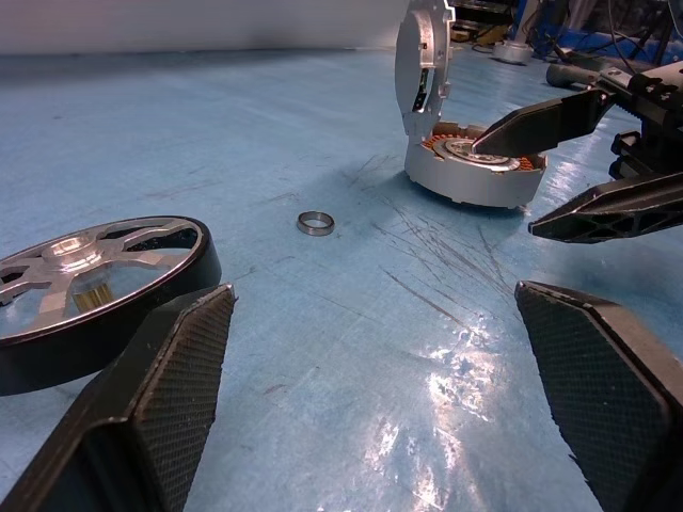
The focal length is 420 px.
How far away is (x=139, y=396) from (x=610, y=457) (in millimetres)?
76

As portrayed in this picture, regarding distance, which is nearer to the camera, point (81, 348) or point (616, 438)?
point (616, 438)

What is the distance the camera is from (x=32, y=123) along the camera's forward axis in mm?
311

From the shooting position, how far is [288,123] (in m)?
0.382

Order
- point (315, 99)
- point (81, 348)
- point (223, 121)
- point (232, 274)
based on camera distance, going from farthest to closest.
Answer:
point (315, 99) > point (223, 121) > point (232, 274) > point (81, 348)

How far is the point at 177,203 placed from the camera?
9.31 inches

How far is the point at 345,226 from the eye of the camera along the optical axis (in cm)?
23.7

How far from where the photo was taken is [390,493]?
0.375ft

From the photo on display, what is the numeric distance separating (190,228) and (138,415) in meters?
0.110

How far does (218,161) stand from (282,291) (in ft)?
0.486

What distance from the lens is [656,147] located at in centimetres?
20.3

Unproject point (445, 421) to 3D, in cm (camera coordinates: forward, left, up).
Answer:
(13.7, -3.4, -5.3)

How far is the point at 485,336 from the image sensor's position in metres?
0.175

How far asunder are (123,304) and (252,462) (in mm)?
56

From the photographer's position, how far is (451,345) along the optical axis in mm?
168

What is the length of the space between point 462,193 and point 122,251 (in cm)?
19.6

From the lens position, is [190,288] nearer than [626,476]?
No

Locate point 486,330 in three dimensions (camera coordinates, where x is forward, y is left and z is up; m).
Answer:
(0.178, -0.061, -0.030)

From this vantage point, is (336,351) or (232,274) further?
(232,274)

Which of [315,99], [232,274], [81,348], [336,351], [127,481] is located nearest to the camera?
[127,481]

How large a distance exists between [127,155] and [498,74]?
0.760m

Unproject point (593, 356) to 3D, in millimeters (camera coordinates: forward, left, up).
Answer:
(75, -45, -17)

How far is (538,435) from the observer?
13.6 centimetres
